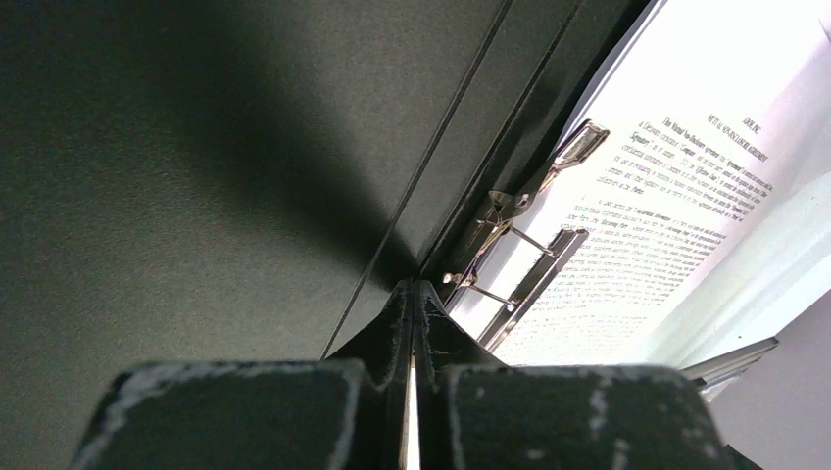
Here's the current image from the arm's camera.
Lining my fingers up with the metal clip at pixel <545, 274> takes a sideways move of 56 millimetres right.
